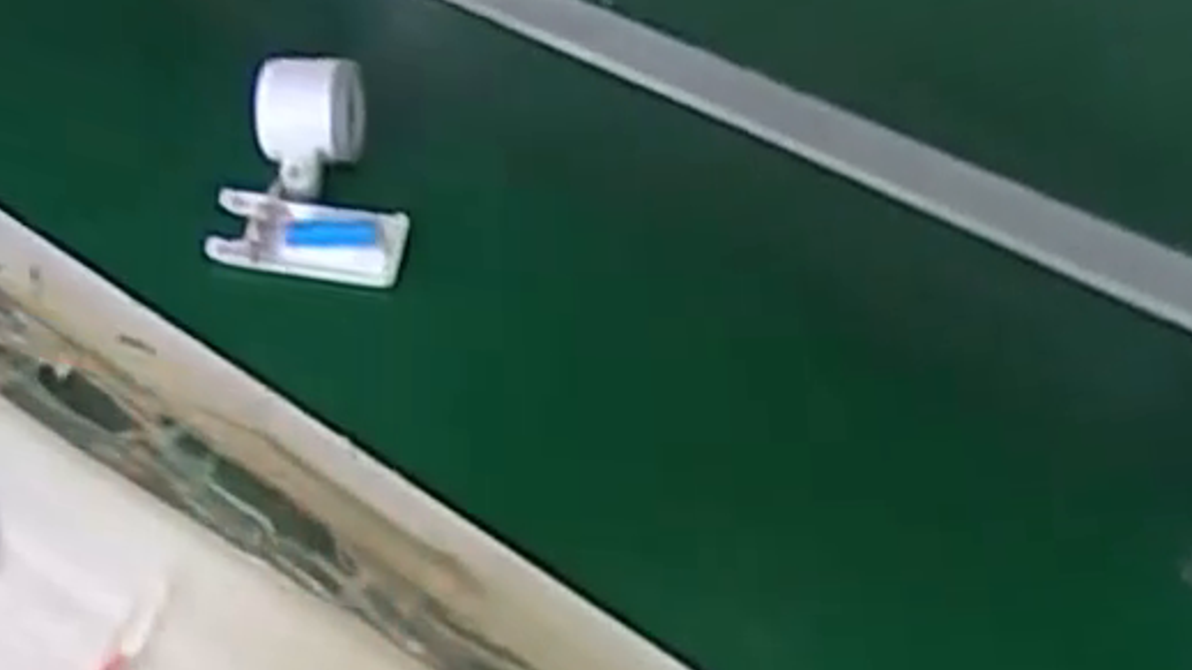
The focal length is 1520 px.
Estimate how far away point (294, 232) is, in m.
0.803
